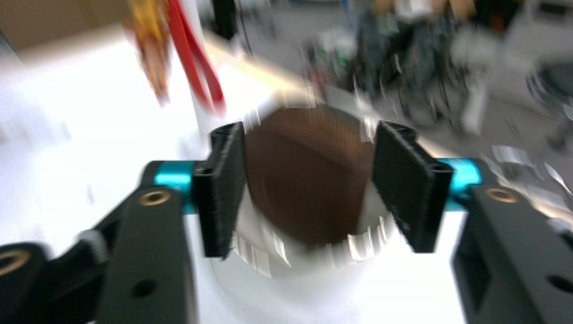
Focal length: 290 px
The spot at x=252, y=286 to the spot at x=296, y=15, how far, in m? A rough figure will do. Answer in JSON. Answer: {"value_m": 2.60}
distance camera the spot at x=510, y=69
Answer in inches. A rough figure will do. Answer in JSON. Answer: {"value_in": 68}
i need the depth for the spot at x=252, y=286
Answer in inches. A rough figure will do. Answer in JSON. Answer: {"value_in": 8}
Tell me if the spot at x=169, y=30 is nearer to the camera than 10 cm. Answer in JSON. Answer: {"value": false}
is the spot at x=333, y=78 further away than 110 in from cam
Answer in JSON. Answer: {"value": false}
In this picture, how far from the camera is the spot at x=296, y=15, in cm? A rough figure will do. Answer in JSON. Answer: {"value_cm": 245}
